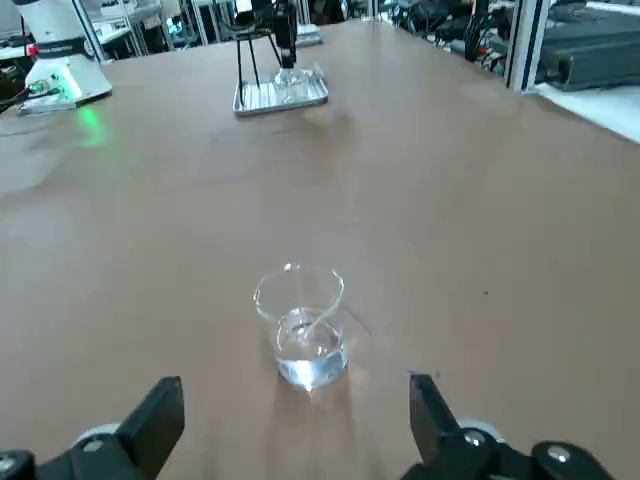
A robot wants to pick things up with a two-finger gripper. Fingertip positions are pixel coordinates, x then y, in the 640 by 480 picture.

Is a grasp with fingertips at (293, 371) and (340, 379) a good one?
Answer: No

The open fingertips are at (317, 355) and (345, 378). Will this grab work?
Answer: Yes

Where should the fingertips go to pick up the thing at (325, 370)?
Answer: [[252, 370], [367, 359]]

